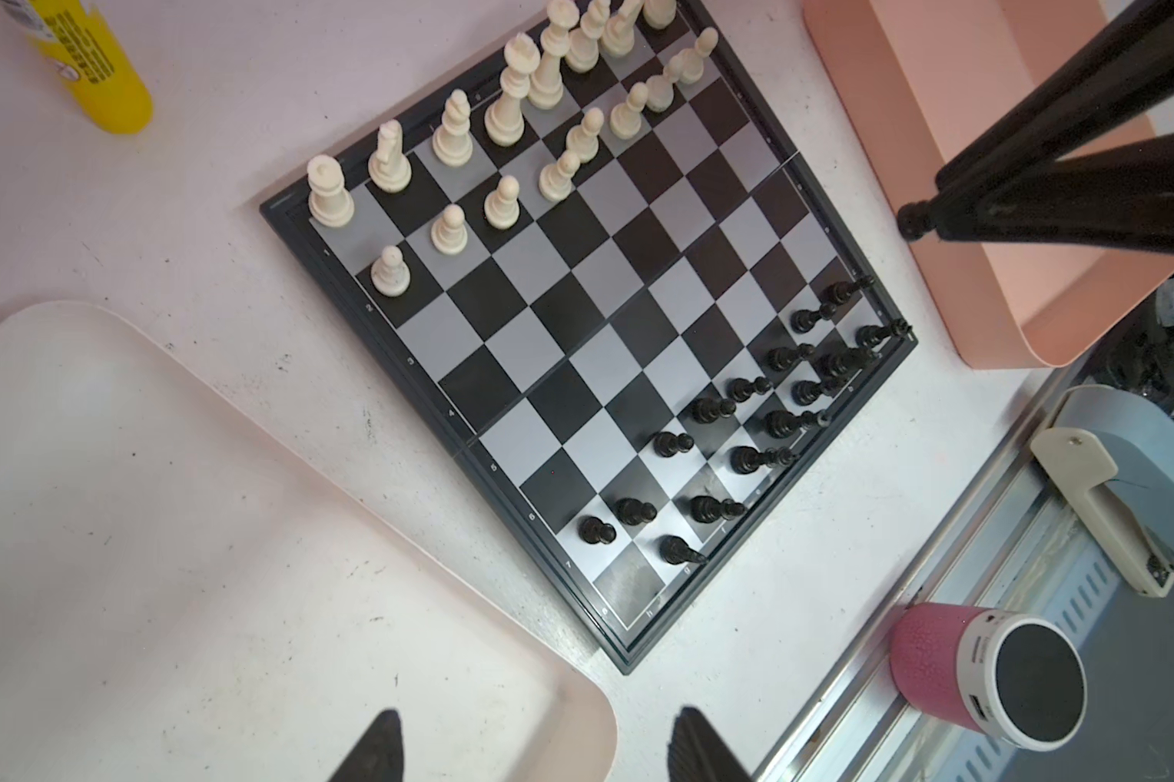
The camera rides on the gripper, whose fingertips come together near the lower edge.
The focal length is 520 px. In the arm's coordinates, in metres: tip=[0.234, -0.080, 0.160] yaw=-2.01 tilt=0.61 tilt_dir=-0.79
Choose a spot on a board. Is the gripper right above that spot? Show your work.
Board: at (552, 342)
Spot straight below the gripper: (451, 605)
Gap right in the picture ≈ 0.044 m
Gap up in the picture ≈ 0.113 m
Picture right, in the arm's axes = (cos(yaw), sin(yaw)) = (cos(-2.01), sin(-2.01)) = (-0.425, -0.905)
Picture up, in the arm's axes = (-sin(yaw), cos(yaw)) = (0.905, -0.425)
Move = gap right · picture right + gap up · picture up = 0.044 · (-0.425, -0.905) + 0.113 · (0.905, -0.425) = (0.084, -0.088) m
Goal = tip + move = (0.234, -0.080) + (0.084, -0.088) = (0.318, -0.168) m
Length of the move = √(0.084² + (-0.088)²) = 0.122 m
Lined up (within 0.02 m)? 0.122 ≥ 0.02, so no
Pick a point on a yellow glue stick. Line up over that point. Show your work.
Yellow glue stick: at (111, 99)
Spot straight below the gripper: (451, 605)
Gap right in the picture ≈ -0.137 m
Gap up in the picture ≈ 0.191 m
Picture right, in the arm's axes = (cos(yaw), sin(yaw)) = (cos(-2.01), sin(-2.01)) = (-0.425, -0.905)
Picture up, in the arm's axes = (-sin(yaw), cos(yaw)) = (0.905, -0.425)
Move = gap right · picture right + gap up · picture up = -0.137 · (-0.425, -0.905) + 0.191 · (0.905, -0.425) = (0.231, 0.043) m
Goal = tip + move = (0.234, -0.080) + (0.231, 0.043) = (0.465, -0.037) m
Length of the move = √(0.231² + 0.043²) = 0.235 m
Lined up before moving (within 0.02 m)? 0.235 ≥ 0.02, so no
